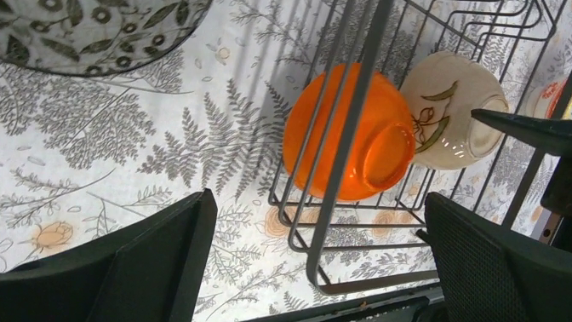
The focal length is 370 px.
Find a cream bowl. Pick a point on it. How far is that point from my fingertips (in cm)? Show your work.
Where the fingertips would meet: at (317, 195), depth ~ 14.9 cm
Cream bowl: at (449, 111), depth ~ 31.1 cm
Forward = object depth - fingertip depth = 31.1 - 14.9 = 16.2 cm
Right of the fingertips ~ 11.0 cm
Down from the fingertips ~ -5.1 cm
Total distance = sqrt(forward**2 + right**2 + down**2) = sqrt(16.2**2 + 11.0**2 + (-5.1)**2) = 20.2 cm
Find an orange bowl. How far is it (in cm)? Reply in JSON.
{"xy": [385, 145], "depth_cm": 26.8}
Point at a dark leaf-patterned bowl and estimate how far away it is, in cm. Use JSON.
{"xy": [88, 0], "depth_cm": 17.8}
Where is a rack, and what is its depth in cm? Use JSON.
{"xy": [356, 108], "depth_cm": 19.7}
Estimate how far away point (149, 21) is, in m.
0.178
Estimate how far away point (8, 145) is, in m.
0.203
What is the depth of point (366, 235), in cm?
42.7
